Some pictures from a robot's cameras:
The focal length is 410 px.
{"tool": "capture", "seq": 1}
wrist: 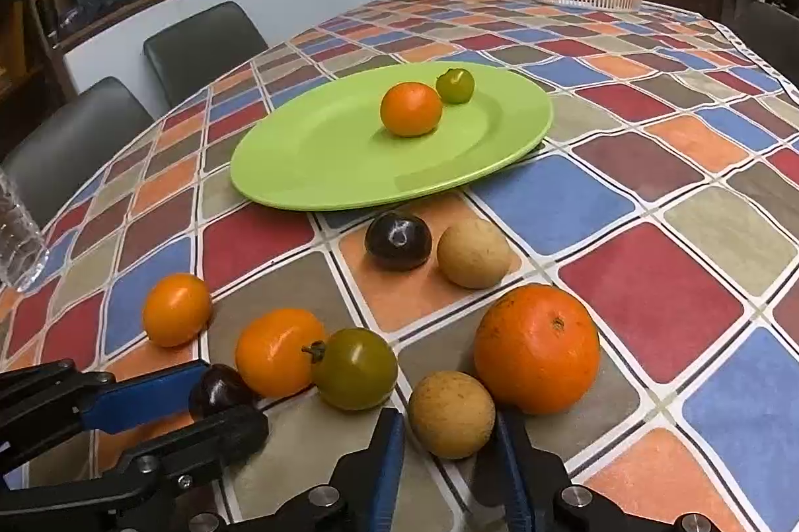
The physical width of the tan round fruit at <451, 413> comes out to 0.027 m.
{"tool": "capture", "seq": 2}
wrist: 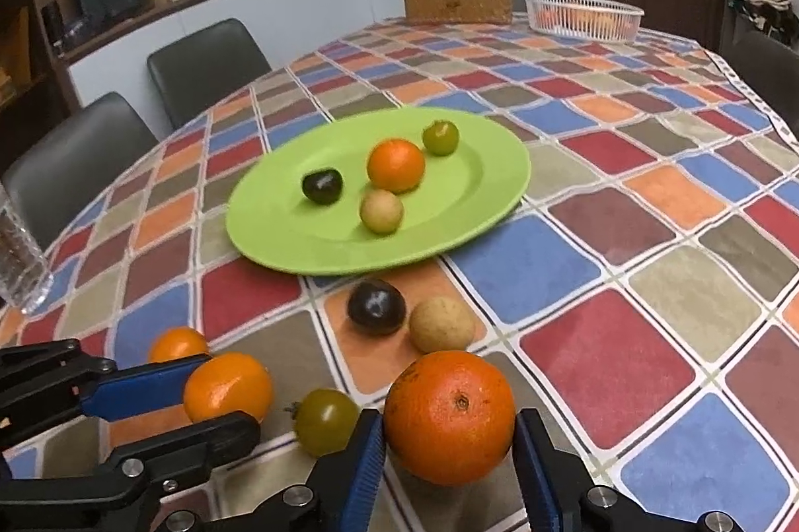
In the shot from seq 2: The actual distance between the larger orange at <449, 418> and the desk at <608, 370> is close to 0.100 m.
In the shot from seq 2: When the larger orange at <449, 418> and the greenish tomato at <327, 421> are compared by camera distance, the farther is the greenish tomato.
